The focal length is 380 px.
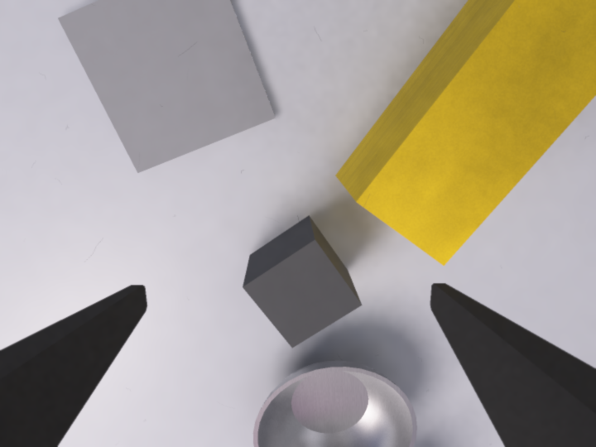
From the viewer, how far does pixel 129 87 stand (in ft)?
0.692

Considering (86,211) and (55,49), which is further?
(86,211)

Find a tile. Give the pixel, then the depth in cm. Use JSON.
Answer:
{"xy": [169, 74], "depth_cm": 21.0}

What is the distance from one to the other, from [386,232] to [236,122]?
117 millimetres

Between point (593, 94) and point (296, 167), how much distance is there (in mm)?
146

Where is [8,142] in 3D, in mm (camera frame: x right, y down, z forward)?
(-169, -47, 221)

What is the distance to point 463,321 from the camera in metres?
0.114

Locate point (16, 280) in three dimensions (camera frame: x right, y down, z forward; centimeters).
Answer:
(-18.4, 3.7, 24.6)

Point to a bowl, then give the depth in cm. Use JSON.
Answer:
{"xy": [336, 410], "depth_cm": 28.1}

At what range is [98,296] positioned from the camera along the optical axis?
0.251 meters

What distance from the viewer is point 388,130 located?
0.625 feet

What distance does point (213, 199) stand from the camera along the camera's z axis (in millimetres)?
235

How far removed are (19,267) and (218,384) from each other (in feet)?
0.506

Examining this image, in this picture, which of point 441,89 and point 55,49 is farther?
point 55,49

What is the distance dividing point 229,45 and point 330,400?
0.247m

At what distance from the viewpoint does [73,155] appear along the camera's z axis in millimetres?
224

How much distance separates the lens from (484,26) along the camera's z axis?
158mm

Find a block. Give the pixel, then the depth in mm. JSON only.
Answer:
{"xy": [300, 282], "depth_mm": 203}

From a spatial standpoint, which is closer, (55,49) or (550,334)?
(55,49)

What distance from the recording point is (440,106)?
0.514 ft
